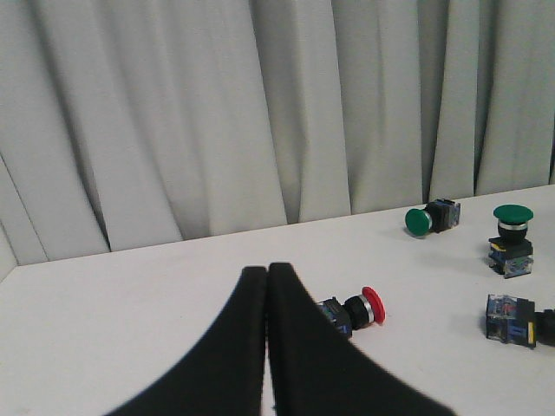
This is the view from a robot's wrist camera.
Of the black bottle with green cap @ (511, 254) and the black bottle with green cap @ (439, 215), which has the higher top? the black bottle with green cap @ (511, 254)
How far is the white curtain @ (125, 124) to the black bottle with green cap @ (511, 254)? ~50.4 centimeters
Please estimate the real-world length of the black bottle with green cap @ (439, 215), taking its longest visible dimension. ~8.0 centimeters
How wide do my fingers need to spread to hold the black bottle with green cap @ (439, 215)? ~4.2 centimeters
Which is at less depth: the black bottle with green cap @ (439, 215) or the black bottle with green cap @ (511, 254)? the black bottle with green cap @ (511, 254)
